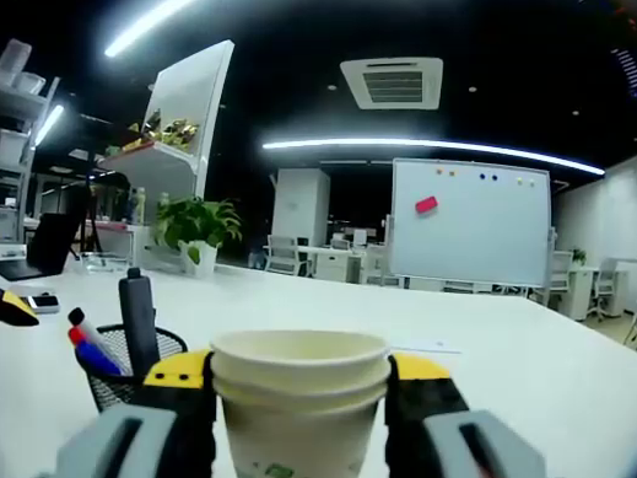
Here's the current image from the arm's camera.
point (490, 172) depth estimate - 1.07 m
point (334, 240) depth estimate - 5.75 m
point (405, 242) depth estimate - 1.23 m
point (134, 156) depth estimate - 1.00 m
